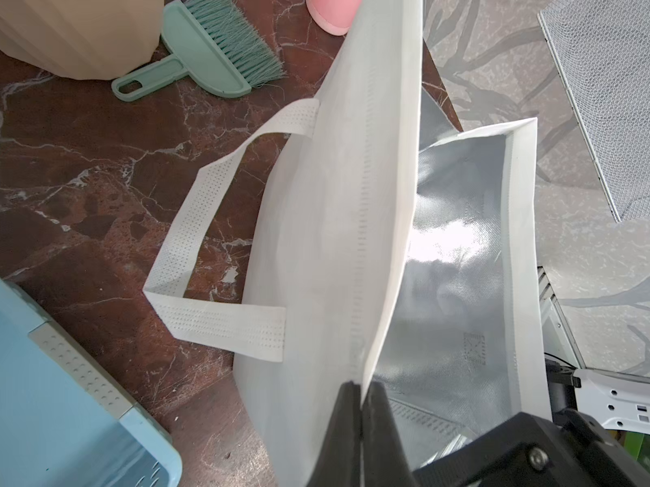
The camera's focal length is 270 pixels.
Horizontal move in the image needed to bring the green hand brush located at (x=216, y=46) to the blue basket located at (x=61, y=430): left.
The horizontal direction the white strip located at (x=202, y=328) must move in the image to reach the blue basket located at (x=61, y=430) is left.
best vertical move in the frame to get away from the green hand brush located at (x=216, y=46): down
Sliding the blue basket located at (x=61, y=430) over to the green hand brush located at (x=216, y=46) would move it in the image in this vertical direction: up.
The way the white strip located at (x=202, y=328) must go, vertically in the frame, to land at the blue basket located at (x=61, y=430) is down.
